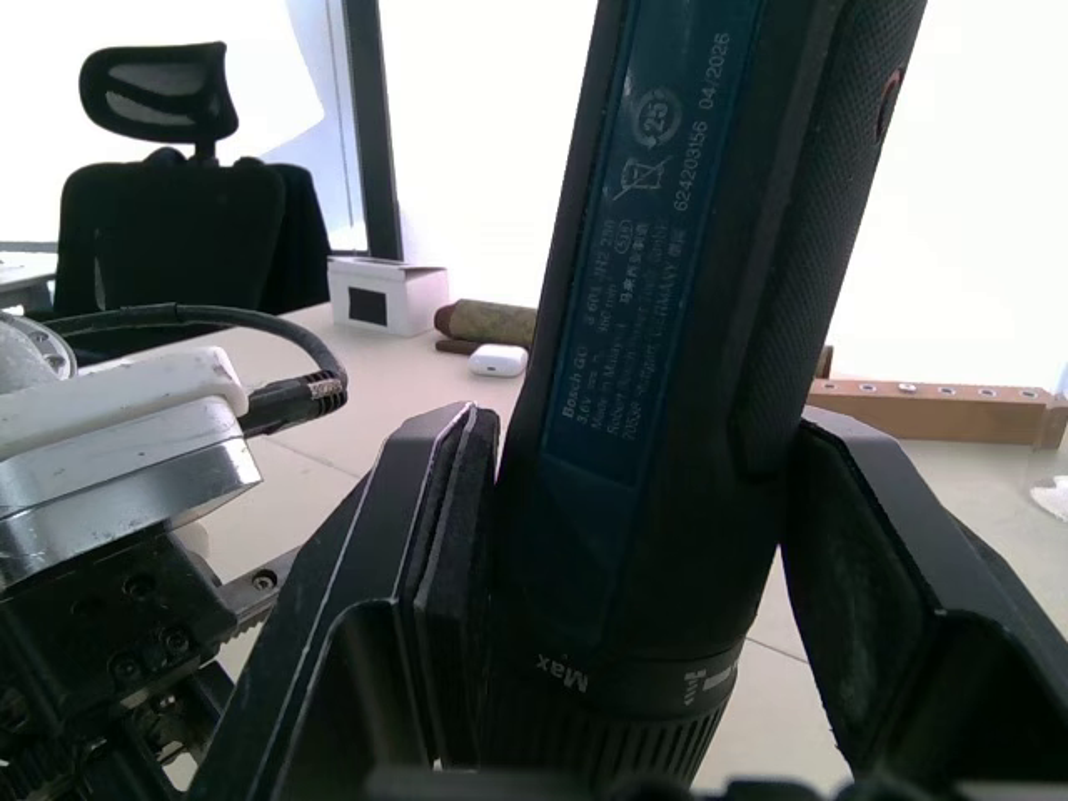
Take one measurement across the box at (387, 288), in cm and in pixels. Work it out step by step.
Actual size: about 8.0 cm
Edge pixels: (381, 331), (391, 261)
Apparent size = sqrt((391 - 381)^2 + (331 - 261)^2) = 71 px
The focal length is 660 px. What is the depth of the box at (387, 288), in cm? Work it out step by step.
Distance = focal length * actual size / apparent size = 660 * 8.0 / 71 = 74.4 cm
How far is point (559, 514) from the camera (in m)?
0.077
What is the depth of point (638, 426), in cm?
7.1
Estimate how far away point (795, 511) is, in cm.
8.2
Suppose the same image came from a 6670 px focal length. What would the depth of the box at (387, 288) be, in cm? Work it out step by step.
Distance = focal length * actual size / apparent size = 6670 * 8.0 / 71 = 751.5 cm
